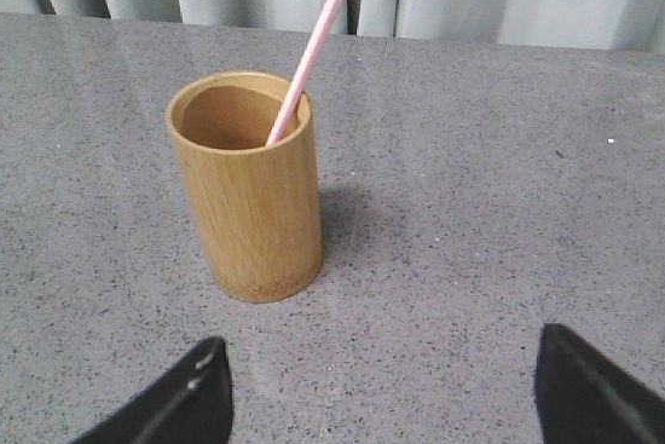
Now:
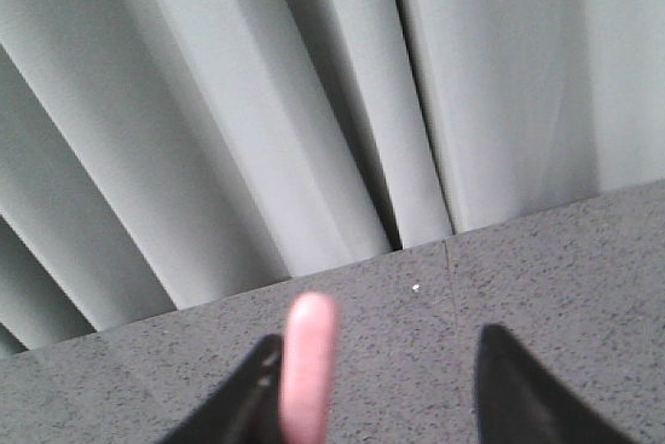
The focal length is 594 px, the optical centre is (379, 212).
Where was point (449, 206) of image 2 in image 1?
[397, 15]
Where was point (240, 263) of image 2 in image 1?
[237, 5]
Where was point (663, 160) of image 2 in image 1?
[539, 36]
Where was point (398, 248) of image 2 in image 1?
[353, 33]
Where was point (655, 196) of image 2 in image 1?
[523, 53]
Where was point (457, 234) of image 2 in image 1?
[396, 37]
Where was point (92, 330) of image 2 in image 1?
[105, 19]
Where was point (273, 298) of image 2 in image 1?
[259, 35]
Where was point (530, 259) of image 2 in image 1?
[435, 63]
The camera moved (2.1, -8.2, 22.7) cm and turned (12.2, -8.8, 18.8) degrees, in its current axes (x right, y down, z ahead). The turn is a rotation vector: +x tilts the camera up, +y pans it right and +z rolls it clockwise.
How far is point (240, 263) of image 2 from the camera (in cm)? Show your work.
Same point in image 1: (237, 5)
Lens distortion: small
Corrected for the turn = (237, 5) rotated by (-12.2, 8.8, -18.8) degrees = (299, 179)
Disparity in y = 179 − 263 = -84 px
Pixels from centre = 179 − 212 = -33 px
Depth = (focal length × move down − pixels from centre × move ahead) / disparity = (594 × (-8.2) − (-33) × 22.7) / (-84) = (-4870.8 − (-749.1)) / (-84) = -4121.7 / (-84) = 49.1 cm
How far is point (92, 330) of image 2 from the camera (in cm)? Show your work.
Same point in image 1: (105, 19)
Lens distortion: small
Corrected for the turn = (105, 19) rotated by (-12.2, 8.8, -18.8) degrees = (191, 231)
Disparity in x = 191 − 92 = 99 px
Pixels from centre = 191 − 379 = -188 px
Depth = (focal length × move right − pixels from centre × move ahead) / disparity = (594 × 2.1 − (-188) × 22.7) / 99 = (1247.4 − (-4267.6)) / 99 = 5515 / 99 = 55.7 cm
